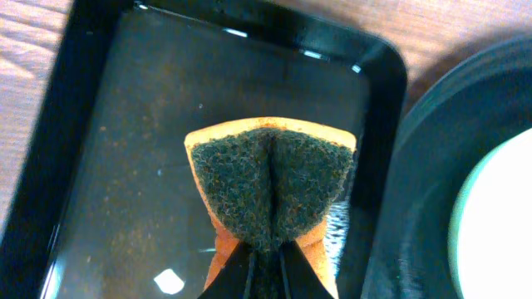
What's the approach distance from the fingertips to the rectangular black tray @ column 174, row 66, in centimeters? 11.2 cm.
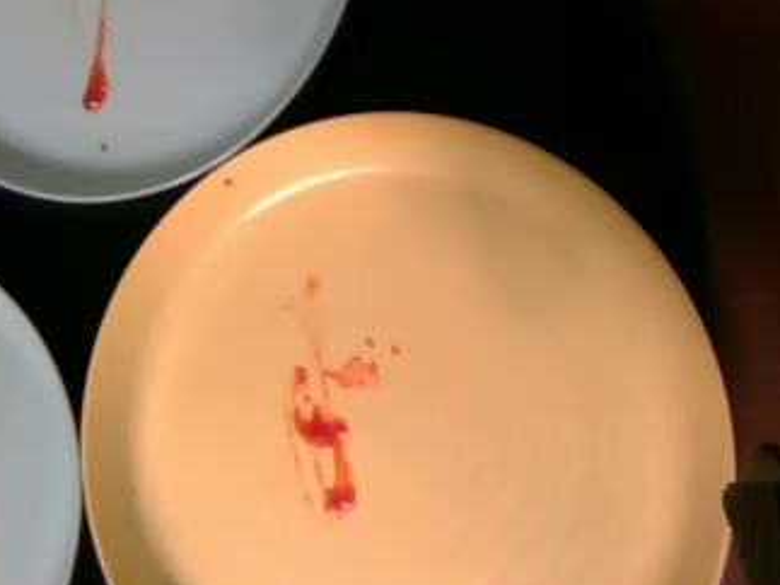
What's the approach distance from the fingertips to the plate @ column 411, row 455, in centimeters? 11.3 cm.
